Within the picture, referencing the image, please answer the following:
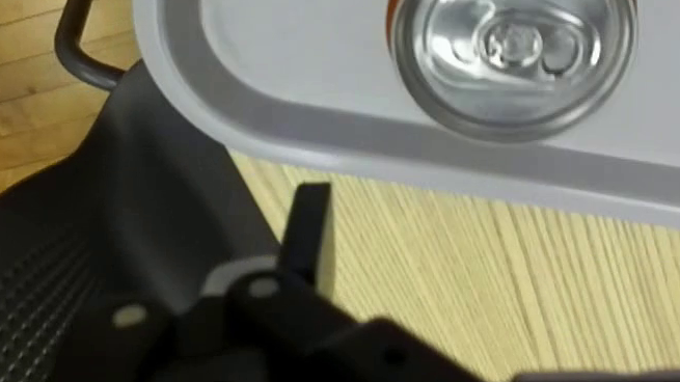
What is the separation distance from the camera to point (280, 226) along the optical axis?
0.346 meters

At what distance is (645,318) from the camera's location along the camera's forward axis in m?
0.353

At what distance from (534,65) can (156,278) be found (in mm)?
646

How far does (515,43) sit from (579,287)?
212mm

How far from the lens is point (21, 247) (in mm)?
505

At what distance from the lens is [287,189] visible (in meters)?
0.333

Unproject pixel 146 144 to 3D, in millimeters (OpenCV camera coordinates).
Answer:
(-177, -44, 711)

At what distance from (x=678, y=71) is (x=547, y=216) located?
3.33 inches

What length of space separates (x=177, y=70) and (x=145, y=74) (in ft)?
1.383

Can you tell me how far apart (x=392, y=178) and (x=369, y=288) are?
0.081 metres

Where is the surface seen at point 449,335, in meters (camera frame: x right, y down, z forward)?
(0.054, 0.070, 0.376)

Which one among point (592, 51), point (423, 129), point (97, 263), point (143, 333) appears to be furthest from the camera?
point (97, 263)

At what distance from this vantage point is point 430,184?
0.987 feet

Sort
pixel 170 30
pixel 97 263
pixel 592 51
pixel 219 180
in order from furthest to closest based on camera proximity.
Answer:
pixel 219 180 > pixel 97 263 > pixel 170 30 > pixel 592 51

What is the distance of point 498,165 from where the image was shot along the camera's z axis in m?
0.296

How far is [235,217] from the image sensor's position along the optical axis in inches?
30.59

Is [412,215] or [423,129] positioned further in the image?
[412,215]

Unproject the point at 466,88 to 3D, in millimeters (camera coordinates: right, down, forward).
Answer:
(29, -23, 170)

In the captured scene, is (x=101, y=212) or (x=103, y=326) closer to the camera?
(x=103, y=326)

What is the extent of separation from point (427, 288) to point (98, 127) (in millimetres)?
410

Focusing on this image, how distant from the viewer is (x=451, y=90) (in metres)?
0.171

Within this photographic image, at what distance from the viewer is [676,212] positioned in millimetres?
292

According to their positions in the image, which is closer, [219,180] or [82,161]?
[82,161]
